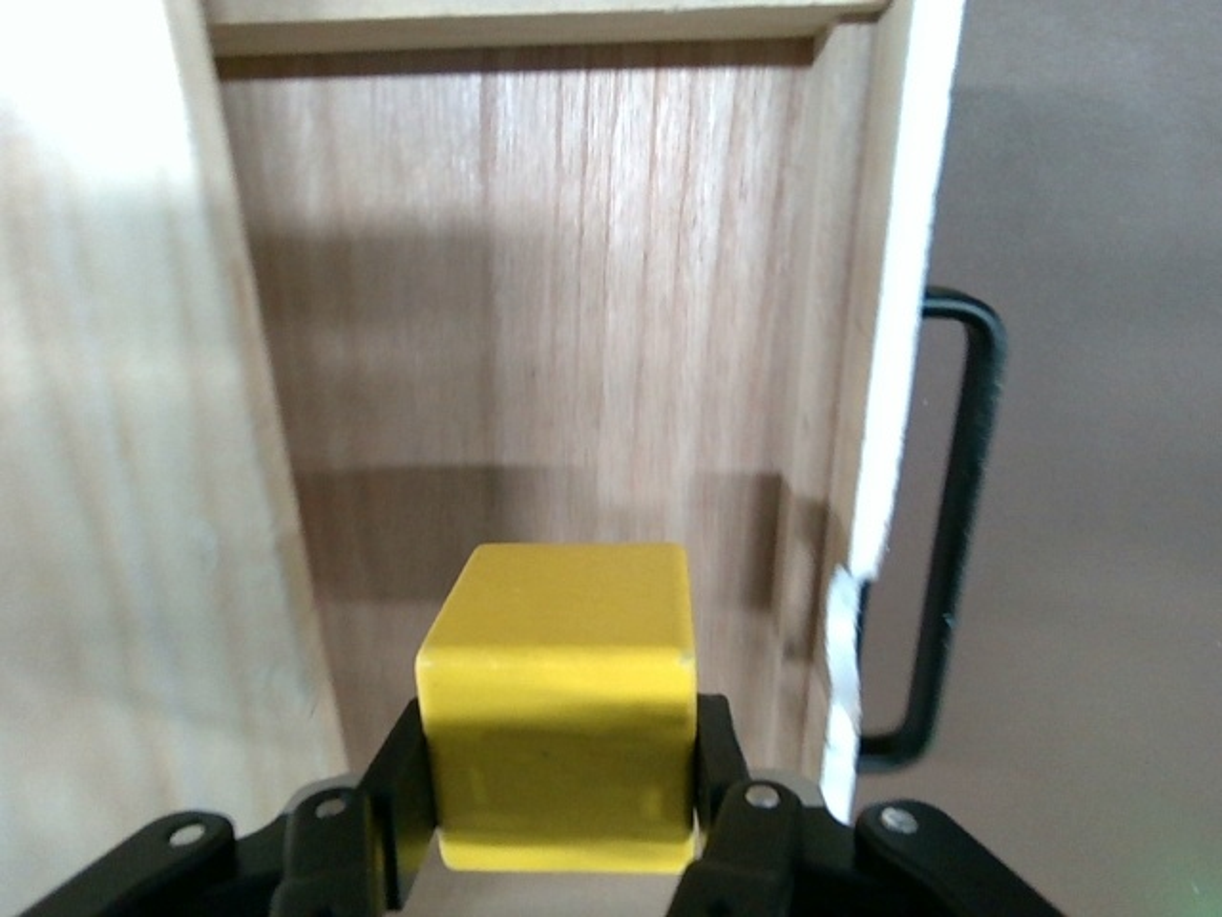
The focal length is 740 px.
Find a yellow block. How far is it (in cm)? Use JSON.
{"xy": [558, 703], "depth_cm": 12.9}
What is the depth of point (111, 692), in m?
0.206
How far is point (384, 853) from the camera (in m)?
0.117
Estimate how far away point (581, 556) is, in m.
0.168
